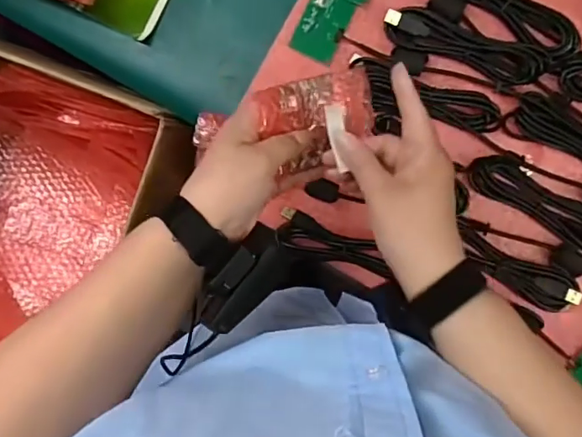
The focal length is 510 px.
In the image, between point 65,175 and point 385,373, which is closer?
point 385,373

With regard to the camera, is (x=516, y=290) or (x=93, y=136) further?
(x=93, y=136)

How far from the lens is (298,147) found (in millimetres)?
386

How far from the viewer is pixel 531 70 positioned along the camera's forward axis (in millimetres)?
469

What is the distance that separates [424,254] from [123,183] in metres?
0.463

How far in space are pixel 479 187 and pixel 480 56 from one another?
124 millimetres

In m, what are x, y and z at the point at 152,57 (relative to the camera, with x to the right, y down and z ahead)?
(-0.153, -0.178, 0.560)

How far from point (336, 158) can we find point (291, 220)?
0.170m

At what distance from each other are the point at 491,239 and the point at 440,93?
15.2 centimetres

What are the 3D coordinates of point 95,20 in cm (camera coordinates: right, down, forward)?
(-21.6, -21.8, 55.8)

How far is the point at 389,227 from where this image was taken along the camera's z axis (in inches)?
13.66

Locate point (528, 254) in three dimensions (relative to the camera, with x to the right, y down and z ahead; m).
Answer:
(0.235, 0.035, 0.505)

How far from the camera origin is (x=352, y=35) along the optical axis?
50.3 cm

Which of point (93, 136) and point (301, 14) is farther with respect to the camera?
point (93, 136)

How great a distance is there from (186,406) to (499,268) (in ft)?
1.179

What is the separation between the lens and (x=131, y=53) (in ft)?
1.837

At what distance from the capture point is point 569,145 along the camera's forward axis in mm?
471

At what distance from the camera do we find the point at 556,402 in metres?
0.298

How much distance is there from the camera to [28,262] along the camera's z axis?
2.200ft

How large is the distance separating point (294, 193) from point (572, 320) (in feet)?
0.998

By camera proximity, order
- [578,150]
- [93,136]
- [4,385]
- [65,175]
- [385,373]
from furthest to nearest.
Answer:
1. [65,175]
2. [93,136]
3. [578,150]
4. [4,385]
5. [385,373]

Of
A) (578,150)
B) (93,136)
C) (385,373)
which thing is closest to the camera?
(385,373)

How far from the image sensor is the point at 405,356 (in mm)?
291
